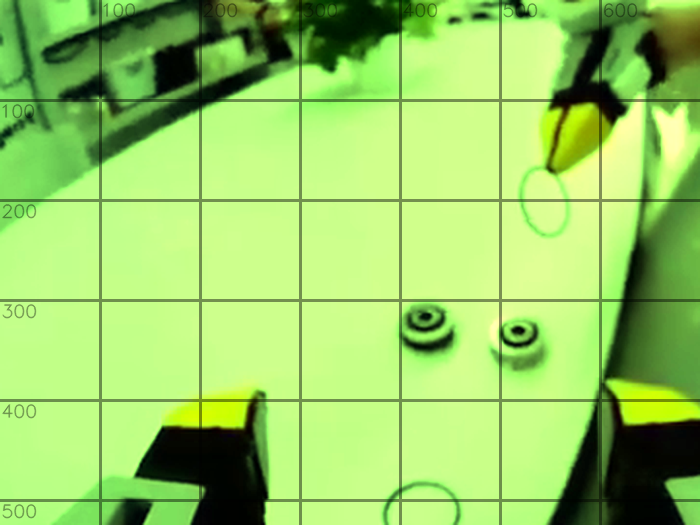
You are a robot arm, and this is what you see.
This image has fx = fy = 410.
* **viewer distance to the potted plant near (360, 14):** 75.8 cm.
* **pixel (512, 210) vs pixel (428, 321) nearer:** Pixel (428, 321).
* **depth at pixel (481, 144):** 57.0 cm.
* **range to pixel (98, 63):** 204.4 cm.
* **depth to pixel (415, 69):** 104.5 cm.
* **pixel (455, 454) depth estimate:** 23.5 cm.
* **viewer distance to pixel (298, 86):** 113.3 cm.
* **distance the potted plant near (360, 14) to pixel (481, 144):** 43.3 cm.
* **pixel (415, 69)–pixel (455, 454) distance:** 104.7 cm.
